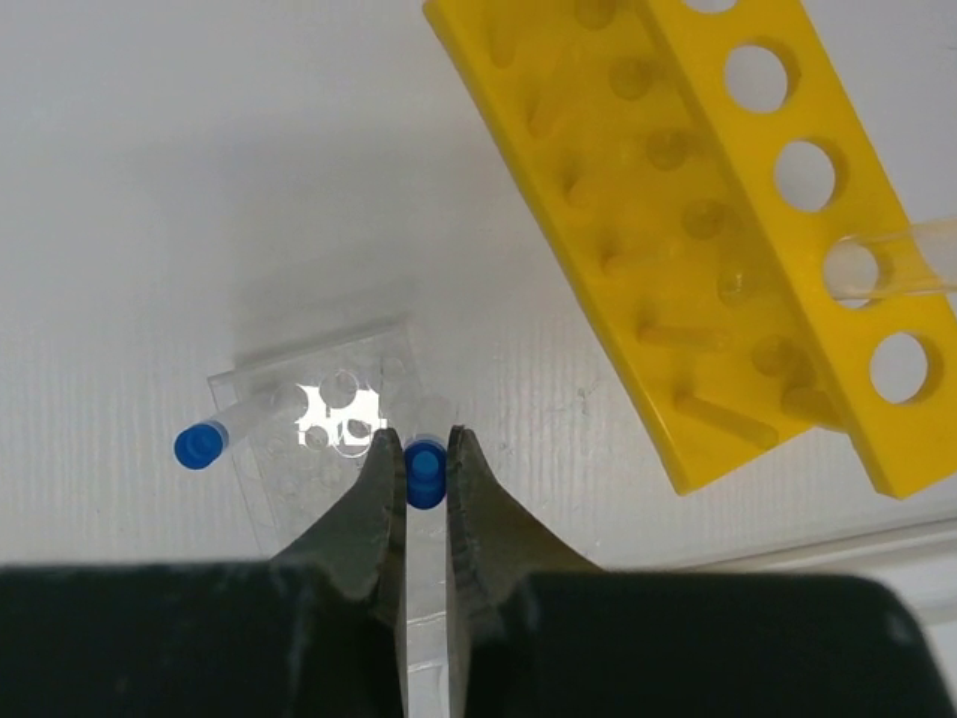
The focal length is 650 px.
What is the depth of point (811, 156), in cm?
19.2
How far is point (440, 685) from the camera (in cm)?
28.5
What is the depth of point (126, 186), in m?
0.276
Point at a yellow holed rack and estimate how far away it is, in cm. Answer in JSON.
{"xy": [639, 156], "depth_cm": 25.9}
